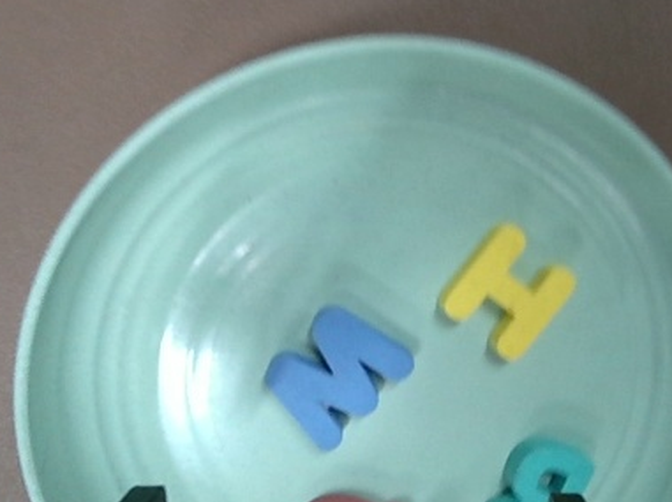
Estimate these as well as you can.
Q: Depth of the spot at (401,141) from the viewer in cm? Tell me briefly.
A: Roughly 19.1 centimeters.
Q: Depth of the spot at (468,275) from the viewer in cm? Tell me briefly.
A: Roughly 19.4 centimeters.
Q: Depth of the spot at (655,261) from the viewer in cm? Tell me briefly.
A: Roughly 19.0 centimeters.
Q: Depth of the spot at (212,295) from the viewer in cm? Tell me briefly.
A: Roughly 20.0 centimeters.
